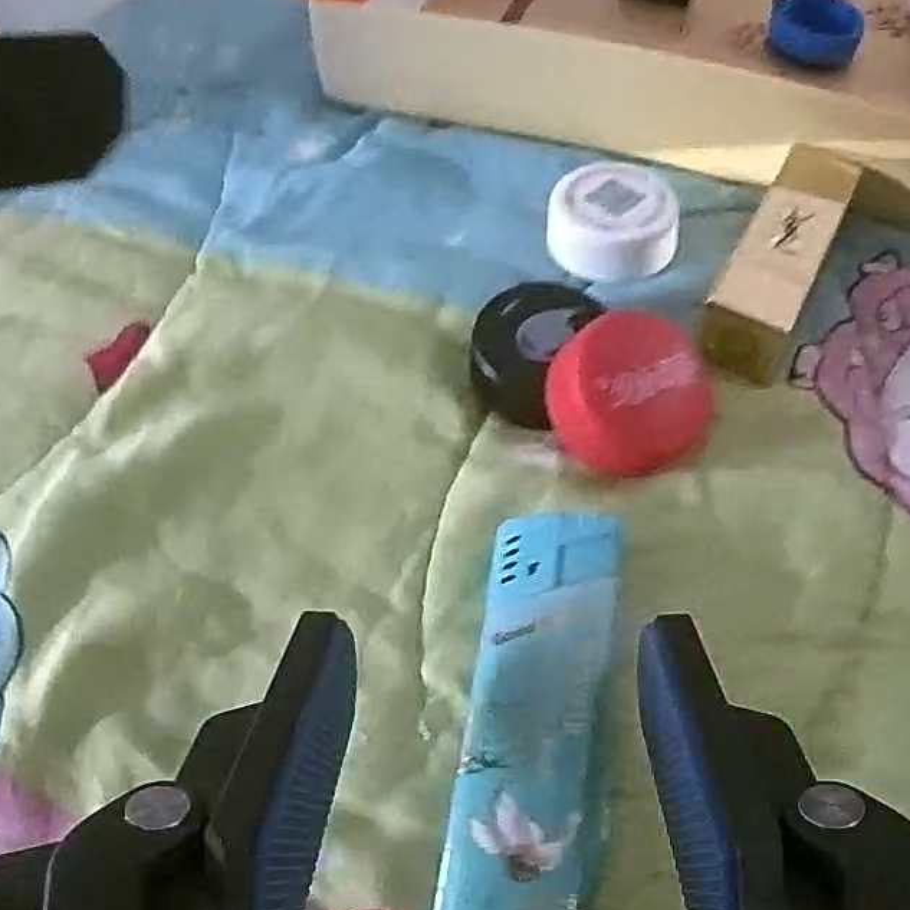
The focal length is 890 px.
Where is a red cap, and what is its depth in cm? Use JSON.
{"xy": [631, 393], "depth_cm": 15.5}
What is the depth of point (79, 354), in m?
0.183
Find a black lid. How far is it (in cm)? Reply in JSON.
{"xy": [525, 344], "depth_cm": 17.0}
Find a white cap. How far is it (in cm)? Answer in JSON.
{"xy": [614, 220], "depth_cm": 18.9}
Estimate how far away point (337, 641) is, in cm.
11.3
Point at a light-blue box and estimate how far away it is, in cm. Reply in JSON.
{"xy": [525, 761], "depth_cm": 12.2}
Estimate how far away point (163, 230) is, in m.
0.207
